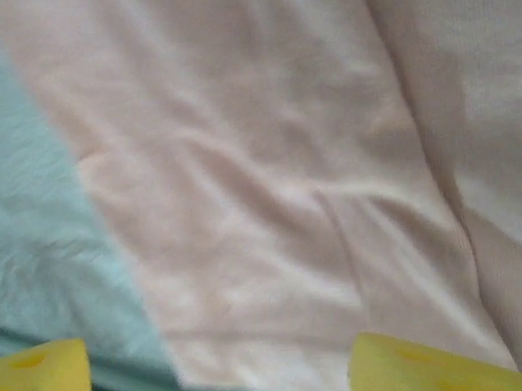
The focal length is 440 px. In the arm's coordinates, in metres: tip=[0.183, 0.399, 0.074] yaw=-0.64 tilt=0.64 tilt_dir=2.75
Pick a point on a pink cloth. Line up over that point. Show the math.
Pink cloth: at (209, 59)
Spot straight below the gripper: (334, 214)
Error right in the image ≈ -0.044 m
Error up in the image ≈ 0.041 m
Image right, in the arm's axes = (cos(yaw), sin(yaw)) = (cos(-0.64), sin(-0.64)) = (0.802, -0.597)
Image up, in the arm's axes = (-sin(yaw), cos(yaw)) = (0.597, 0.802)
Move = error right × image right + error up × image up = -0.044 × (0.802, -0.597) + 0.041 × (0.597, 0.802) = (-0.011, 0.059) m
New position = tip + move = (0.183, 0.399) + (-0.011, 0.059) = (0.172, 0.458) m
Length of the move = √((-0.011)² + 0.059²) = 0.060 m
Lined up before moving (within 0.02 m)? 0.060 ≥ 0.02, so no
